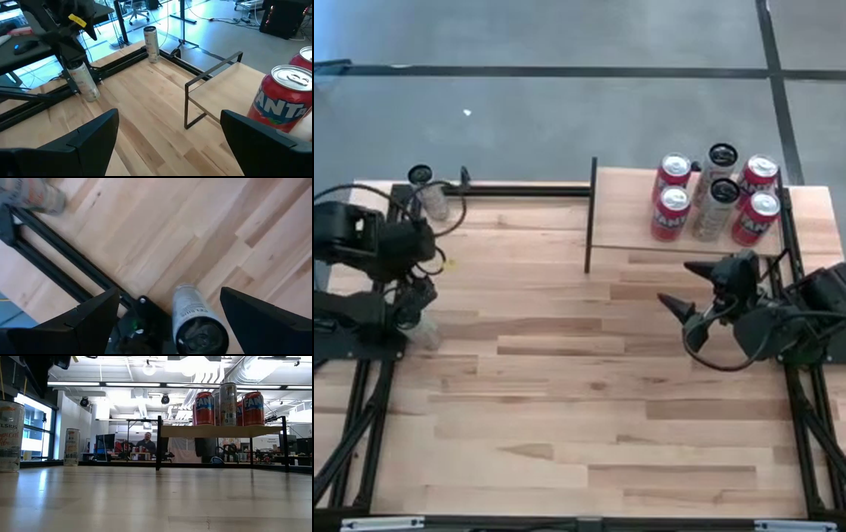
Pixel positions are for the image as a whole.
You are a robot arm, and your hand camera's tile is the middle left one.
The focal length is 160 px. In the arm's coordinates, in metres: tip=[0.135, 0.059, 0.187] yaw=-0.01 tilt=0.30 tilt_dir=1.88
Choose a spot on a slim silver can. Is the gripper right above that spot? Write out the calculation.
Slim silver can: pixel (198, 324)
Spot straight below the gripper: (172, 270)
Gap right in the image: about 0.026 m
Gap up in the image: about -0.041 m
Image right, in the arm's axes = (cos(yaw), sin(yaw)) = (cos(-0.01), sin(-0.01)) = (1.000, -0.010)
Image up, in the arm's axes = (-sin(yaw), cos(yaw)) = (0.010, 1.000)
Move = gap right * image right + gap up * image up = 0.026 * (1.000, -0.010) + (-0.041) * (0.010, 1.000) = (0.026, -0.041) m
New position = tip + move = (0.135, 0.059) + (0.026, -0.041) = (0.161, 0.018) m
Length of the move = sqrt(0.026^2 + (-0.041)^2) = 0.049 m
Lined up (within 0.02 m)? 0.049 >= 0.02, so no
